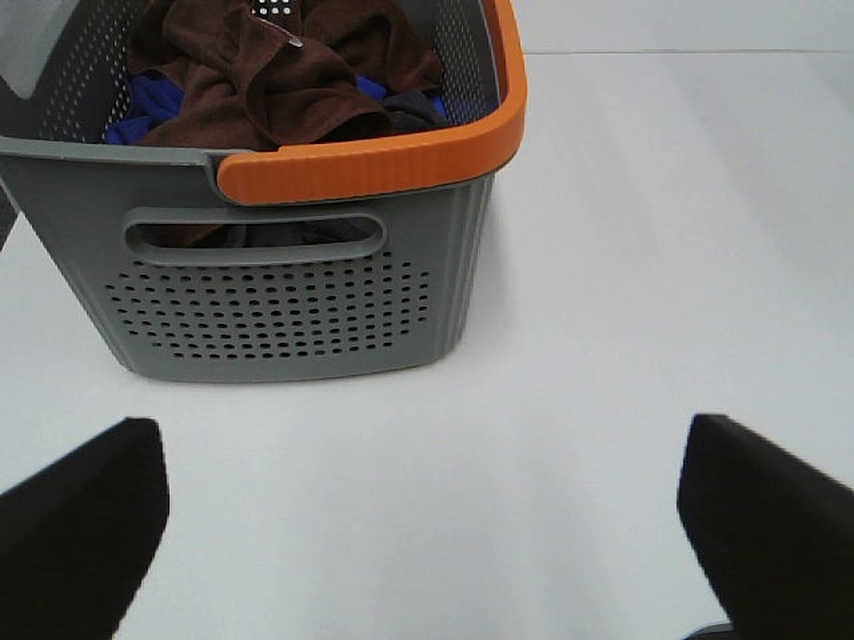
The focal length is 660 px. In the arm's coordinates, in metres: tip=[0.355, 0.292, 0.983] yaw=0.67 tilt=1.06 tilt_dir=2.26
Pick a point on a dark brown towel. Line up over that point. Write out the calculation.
Dark brown towel: at (287, 75)
Spot straight below the gripper: below the image
Error right in the image ≈ -0.087 m
Error up in the image ≈ 0.317 m
Image right, in the arm's axes = (cos(yaw), sin(yaw)) = (cos(0.67), sin(0.67)) = (0.784, 0.621)
Image up, in the arm's axes = (-sin(yaw), cos(yaw)) = (-0.621, 0.784)
Move = error right * image right + error up * image up = -0.087 * (0.784, 0.621) + 0.317 * (-0.621, 0.784) = (-0.265, 0.195) m
New position = tip + move = (0.355, 0.292) + (-0.265, 0.195) = (0.090, 0.487) m
Distance to move = sqrt((-0.265)^2 + 0.195^2) = 0.329 m
Already lined up (within 0.02 m)? 0.329 >= 0.02, so no
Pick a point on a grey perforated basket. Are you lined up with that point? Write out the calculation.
Grey perforated basket: at (292, 306)
Spot straight below the gripper: below the image
Error right in the image ≈ -0.072 m
Error up in the image ≈ 0.169 m
Image right, in the arm's axes = (cos(yaw), sin(yaw)) = (cos(0.67), sin(0.67)) = (0.784, 0.621)
Image up, in the arm's axes = (-sin(yaw), cos(yaw)) = (-0.621, 0.784)
Move = error right * image right + error up * image up = -0.072 * (0.784, 0.621) + 0.169 * (-0.621, 0.784) = (-0.161, 0.088) m
New position = tip + move = (0.355, 0.292) + (-0.161, 0.088) = (0.194, 0.380) m
Distance to move = sqrt((-0.161)^2 + 0.088^2) = 0.183 m
Lined up (within 0.02 m)? 0.183 >= 0.02, so no
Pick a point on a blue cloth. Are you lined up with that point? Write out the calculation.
Blue cloth: at (135, 126)
Spot straight below the gripper: below the image
Error right in the image ≈ -0.195 m
Error up in the image ≈ 0.316 m
Image right, in the arm's axes = (cos(yaw), sin(yaw)) = (cos(0.67), sin(0.67)) = (0.784, 0.621)
Image up, in the arm's axes = (-sin(yaw), cos(yaw)) = (-0.621, 0.784)
Move = error right * image right + error up * image up = -0.195 * (0.784, 0.621) + 0.316 * (-0.621, 0.784) = (-0.349, 0.127) m
New position = tip + move = (0.355, 0.292) + (-0.349, 0.127) = (0.006, 0.419) m
Distance to move = sqrt((-0.349)^2 + 0.127^2) = 0.371 m
Lined up (within 0.02 m)? 0.371 >= 0.02, so no
